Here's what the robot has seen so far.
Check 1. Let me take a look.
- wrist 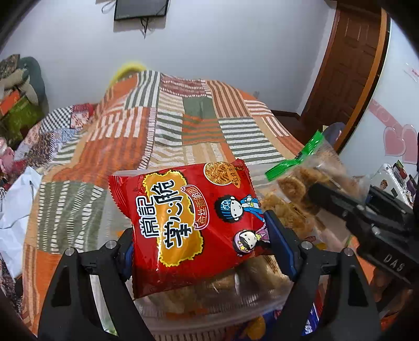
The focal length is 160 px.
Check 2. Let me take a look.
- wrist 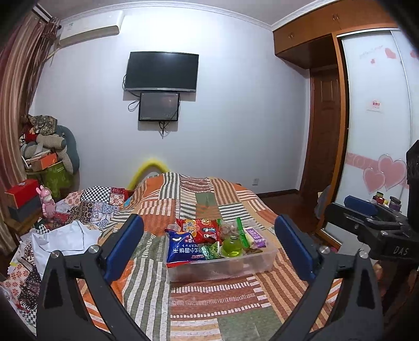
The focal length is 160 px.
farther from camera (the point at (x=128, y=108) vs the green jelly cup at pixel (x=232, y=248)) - The point at (x=128, y=108)
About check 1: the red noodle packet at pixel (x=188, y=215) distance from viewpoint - 0.09 m
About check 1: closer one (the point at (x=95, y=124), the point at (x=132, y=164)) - The point at (x=132, y=164)
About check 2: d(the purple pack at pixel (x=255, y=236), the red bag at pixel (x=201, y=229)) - 0.14 m
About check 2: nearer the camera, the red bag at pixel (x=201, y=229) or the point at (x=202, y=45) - The red bag at pixel (x=201, y=229)
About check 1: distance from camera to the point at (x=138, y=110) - 0.38 m
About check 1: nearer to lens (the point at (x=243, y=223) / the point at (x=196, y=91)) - The point at (x=243, y=223)
